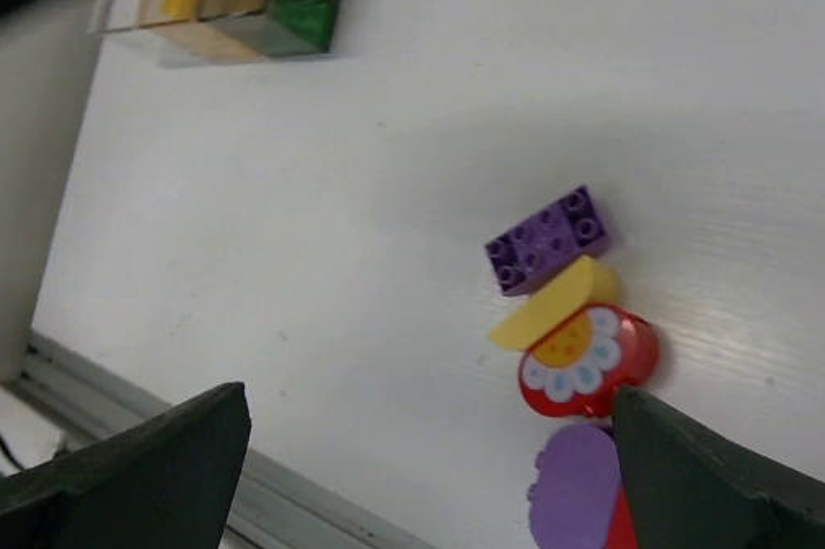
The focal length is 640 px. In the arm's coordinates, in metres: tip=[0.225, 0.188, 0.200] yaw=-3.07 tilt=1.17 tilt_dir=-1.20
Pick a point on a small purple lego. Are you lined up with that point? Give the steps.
Small purple lego: pixel (566, 230)
Spot straight below the gripper: (671, 428)
Error right in the image ≈ -0.039 m
Error up in the image ≈ 0.097 m
Image right, in the arm's axes = (cos(yaw), sin(yaw)) = (cos(-3.07), sin(-3.07)) = (-0.997, -0.072)
Image up, in the arm's axes = (-sin(yaw), cos(yaw)) = (0.072, -0.997)
Move = error right * image right + error up * image up = -0.039 * (-0.997, -0.072) + 0.097 * (0.072, -0.997) = (0.046, -0.094) m
New position = tip + move = (0.225, 0.188) + (0.046, -0.094) = (0.271, 0.094) m
Distance to move = sqrt(0.046^2 + (-0.094)^2) = 0.105 m
Lined up (within 0.02 m)? 0.105 >= 0.02, so no
